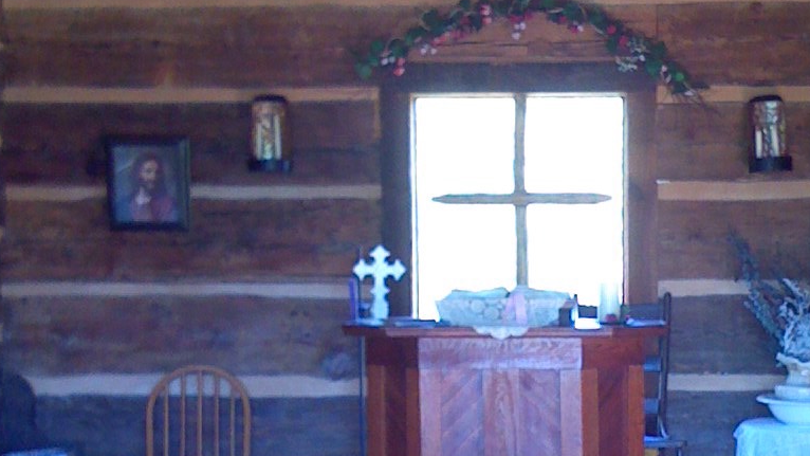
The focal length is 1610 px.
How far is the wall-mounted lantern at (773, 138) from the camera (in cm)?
750.0
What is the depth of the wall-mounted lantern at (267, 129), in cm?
753.5
